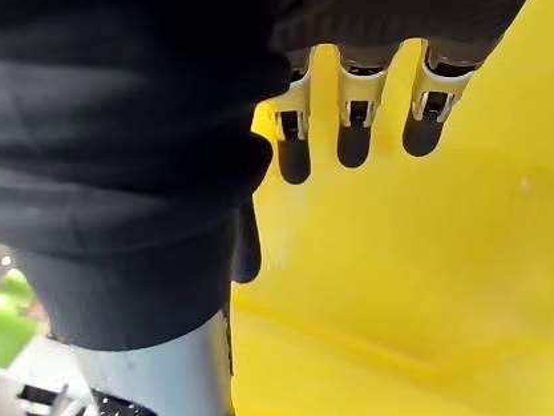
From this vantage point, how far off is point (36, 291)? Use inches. Looks like 2.4 inches.
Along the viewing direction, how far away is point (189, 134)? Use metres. 0.052 metres.
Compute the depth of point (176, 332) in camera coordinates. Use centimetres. Close to 6.2 centimetres.
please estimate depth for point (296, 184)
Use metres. About 0.179 metres from the camera.
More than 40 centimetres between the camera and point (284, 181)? No.
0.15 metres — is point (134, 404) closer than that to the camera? Yes.
